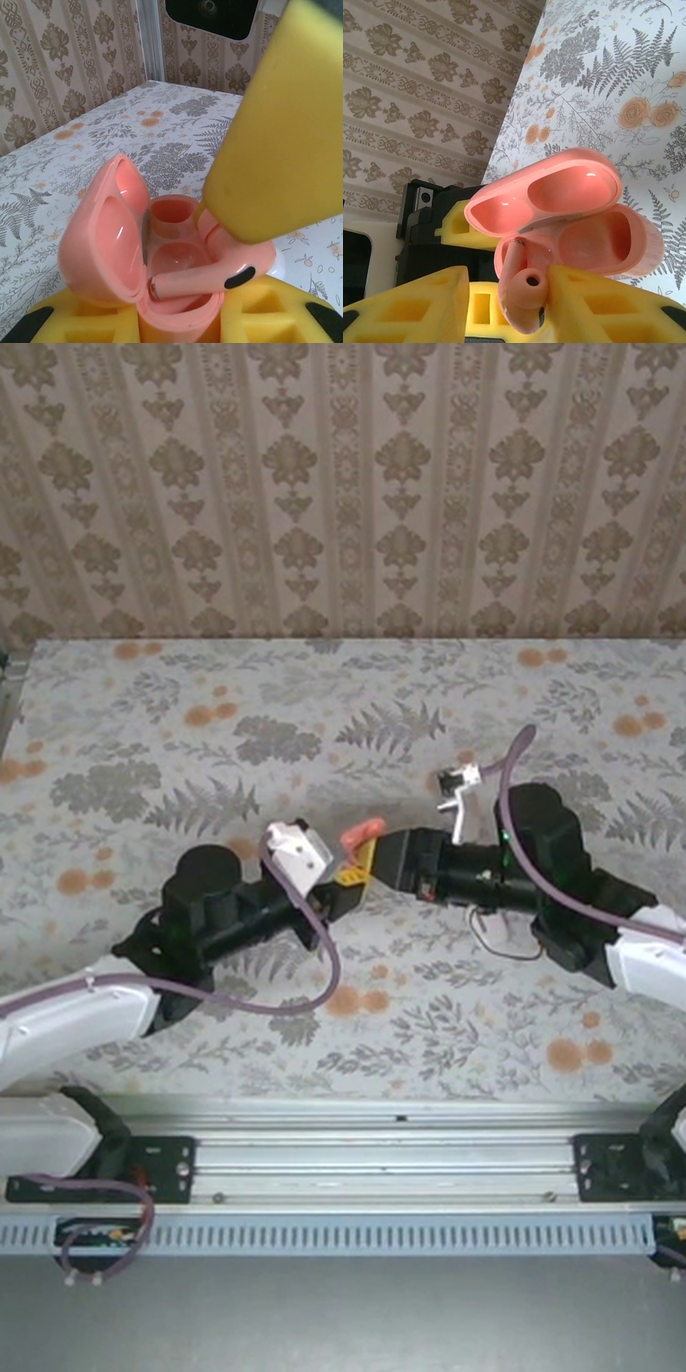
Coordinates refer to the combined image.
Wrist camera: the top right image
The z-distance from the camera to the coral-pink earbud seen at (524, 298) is 0.08 m.
